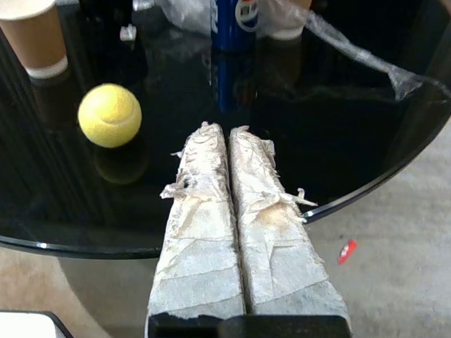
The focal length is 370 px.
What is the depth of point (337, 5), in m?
0.600
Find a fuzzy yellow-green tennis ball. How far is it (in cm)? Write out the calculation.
Pixel: (109, 112)
Opposite edges: (78, 115), (141, 115)
Size in the image = 141 − 78 = 63 px
Actual size ≈ 6.4 cm
Depth = focal length × actual size / size in the image = 370 × 6.4 / 63 = 37.6 cm
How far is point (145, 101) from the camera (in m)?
0.466
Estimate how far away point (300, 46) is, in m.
0.530
